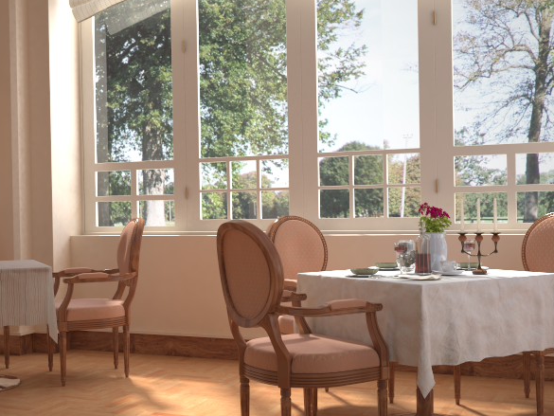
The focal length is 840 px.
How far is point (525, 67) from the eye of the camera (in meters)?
4.89

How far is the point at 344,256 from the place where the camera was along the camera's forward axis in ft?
16.8

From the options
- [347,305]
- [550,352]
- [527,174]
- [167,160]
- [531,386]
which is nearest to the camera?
[347,305]

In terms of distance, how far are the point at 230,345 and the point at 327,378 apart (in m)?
2.35

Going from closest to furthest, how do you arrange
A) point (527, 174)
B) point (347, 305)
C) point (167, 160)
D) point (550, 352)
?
point (347, 305), point (550, 352), point (527, 174), point (167, 160)

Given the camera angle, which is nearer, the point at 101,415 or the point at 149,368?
the point at 101,415

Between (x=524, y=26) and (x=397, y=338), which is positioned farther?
(x=524, y=26)

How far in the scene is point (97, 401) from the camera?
4.23 m

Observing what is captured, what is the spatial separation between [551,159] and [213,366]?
232 centimetres

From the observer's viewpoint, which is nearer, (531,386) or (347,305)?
(347,305)

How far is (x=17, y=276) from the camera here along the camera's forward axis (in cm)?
434

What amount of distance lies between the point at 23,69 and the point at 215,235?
1.77 metres

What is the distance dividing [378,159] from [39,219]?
2337 mm

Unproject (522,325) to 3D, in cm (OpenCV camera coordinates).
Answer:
(98, 47, 346)

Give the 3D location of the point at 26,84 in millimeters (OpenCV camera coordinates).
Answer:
(-1732, -851, 5690)

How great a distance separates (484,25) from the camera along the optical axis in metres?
4.97

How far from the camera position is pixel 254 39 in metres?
5.49

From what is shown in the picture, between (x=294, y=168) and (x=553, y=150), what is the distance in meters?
1.54

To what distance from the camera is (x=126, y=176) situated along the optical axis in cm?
585

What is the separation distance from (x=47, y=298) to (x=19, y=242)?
1324 mm

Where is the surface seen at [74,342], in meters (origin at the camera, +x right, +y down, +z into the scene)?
(-1.43, 0.95, 5.83)

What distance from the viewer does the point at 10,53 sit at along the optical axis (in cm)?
559

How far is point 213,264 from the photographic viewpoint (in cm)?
543
